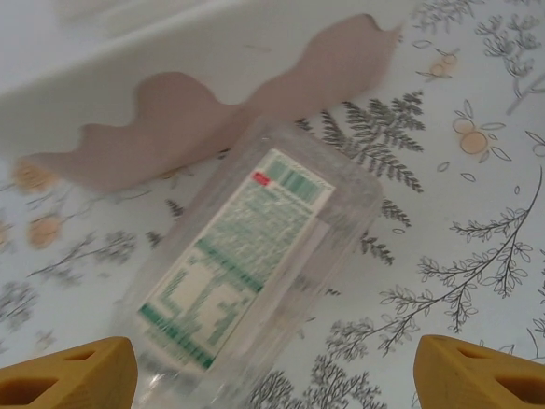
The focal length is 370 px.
The sideways and vertical offset from the gripper's axis to the label located at (x=236, y=253) is 1.2cm to the left and 1.1cm up.
To reach the tissue box located at (x=115, y=93), the hand has to go left.
In the wrist camera image, the vertical offset of the tissue box located at (x=115, y=93) from the gripper's pointing line is 5.7cm up.
Along the gripper's pointing direction, the tissue box located at (x=115, y=93) lies ahead of the fingertips by 5.9cm.
Looking down the gripper's axis, the fingertips are behind the label located at (x=236, y=253) by 3.3cm.
